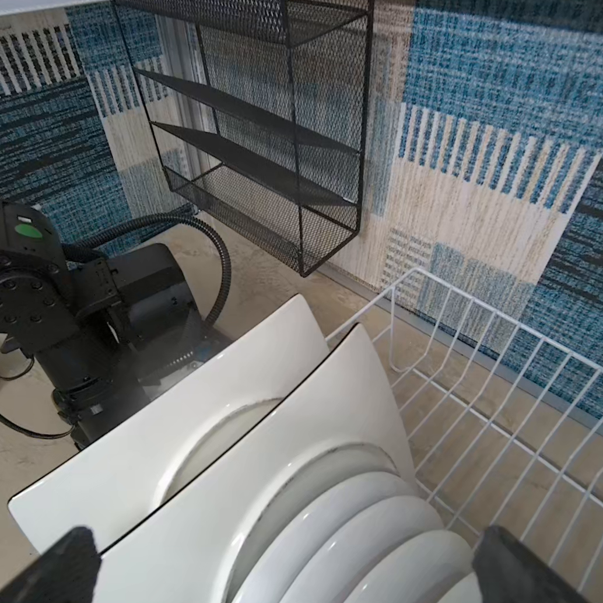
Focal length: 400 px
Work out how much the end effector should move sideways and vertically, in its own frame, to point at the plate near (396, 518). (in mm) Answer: right: 67 mm; down: 112 mm
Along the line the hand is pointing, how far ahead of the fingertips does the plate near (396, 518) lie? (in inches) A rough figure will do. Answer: 4 in
